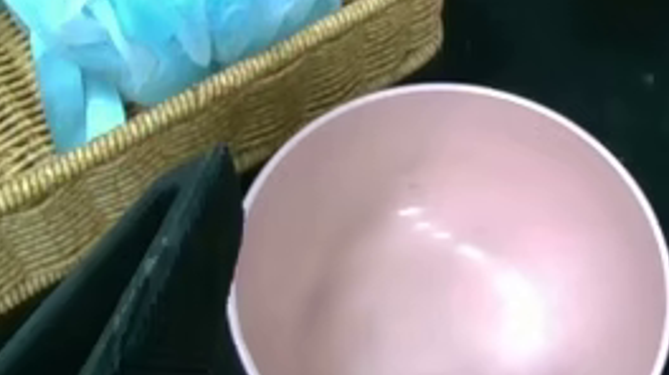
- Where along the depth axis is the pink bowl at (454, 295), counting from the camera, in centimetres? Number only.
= 32.7
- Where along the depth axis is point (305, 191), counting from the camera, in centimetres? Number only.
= 30.3
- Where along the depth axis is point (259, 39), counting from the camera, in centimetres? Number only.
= 31.8
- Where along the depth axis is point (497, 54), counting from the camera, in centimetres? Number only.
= 39.9
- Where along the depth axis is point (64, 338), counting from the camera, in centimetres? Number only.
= 8.7
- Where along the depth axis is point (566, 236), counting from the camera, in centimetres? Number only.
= 31.2
